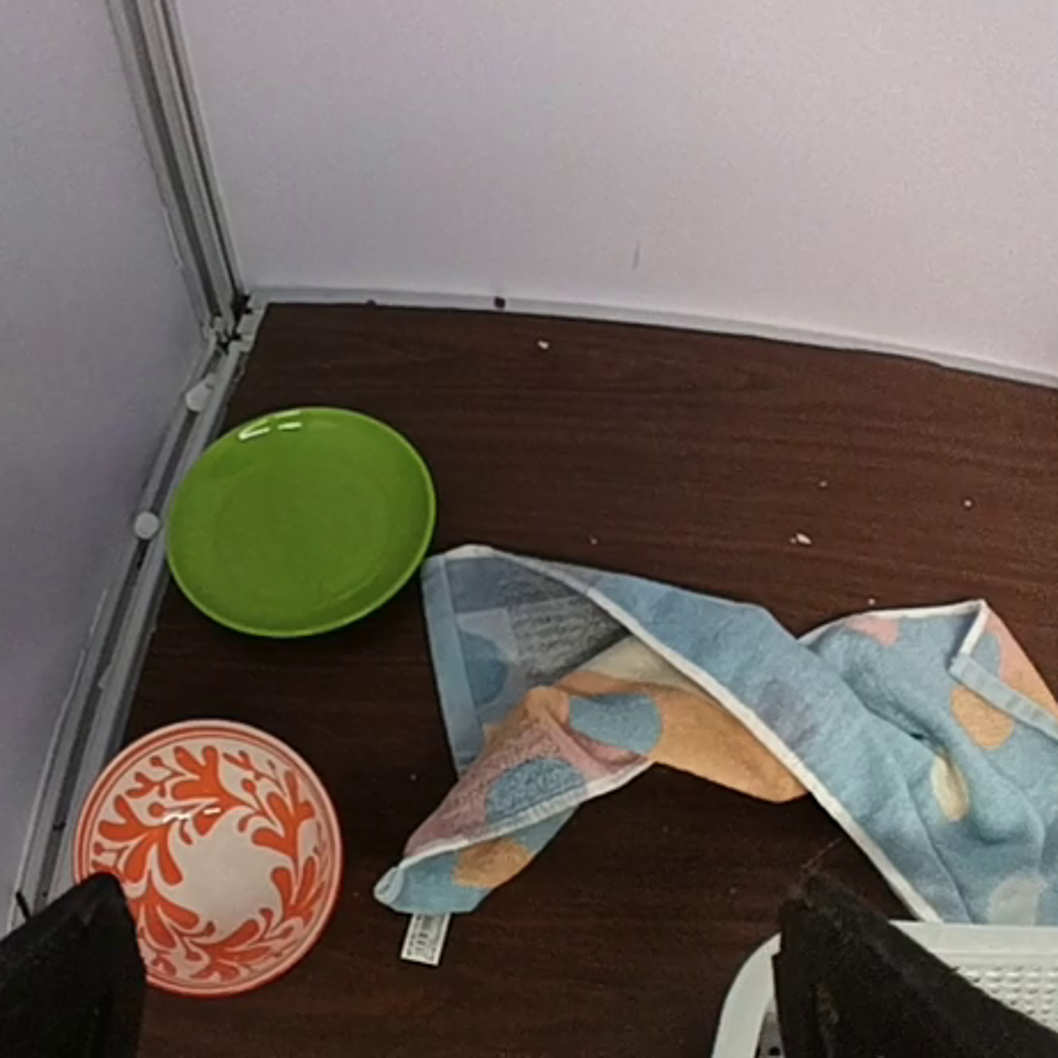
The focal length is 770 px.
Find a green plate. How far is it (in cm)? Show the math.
Pixel: (301, 519)
Edges: (166, 537), (435, 507)
Size in pixels = √((435 − 166)² + (537 − 507)²) = 271 px
Real size ≈ 15.2 cm
Distance from the camera = focal length × real size / size in pixels = 770 × 15.2 / 271 = 43.2 cm
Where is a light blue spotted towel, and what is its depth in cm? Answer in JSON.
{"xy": [914, 719], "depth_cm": 33.7}
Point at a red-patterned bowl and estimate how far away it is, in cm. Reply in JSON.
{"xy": [214, 827], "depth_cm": 32.5}
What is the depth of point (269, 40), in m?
0.407
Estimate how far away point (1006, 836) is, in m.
0.294
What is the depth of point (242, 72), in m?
0.427
